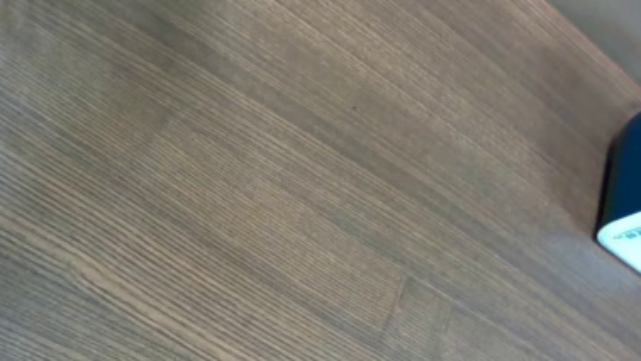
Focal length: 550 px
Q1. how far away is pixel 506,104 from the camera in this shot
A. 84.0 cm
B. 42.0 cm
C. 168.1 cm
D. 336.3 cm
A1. B. 42.0 cm

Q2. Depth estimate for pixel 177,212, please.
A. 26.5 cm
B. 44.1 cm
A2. A. 26.5 cm

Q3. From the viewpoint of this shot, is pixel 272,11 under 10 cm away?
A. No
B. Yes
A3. A. No

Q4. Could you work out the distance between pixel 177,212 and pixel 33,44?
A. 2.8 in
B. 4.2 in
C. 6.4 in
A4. B. 4.2 in

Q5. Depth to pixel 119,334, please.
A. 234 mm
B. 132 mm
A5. A. 234 mm

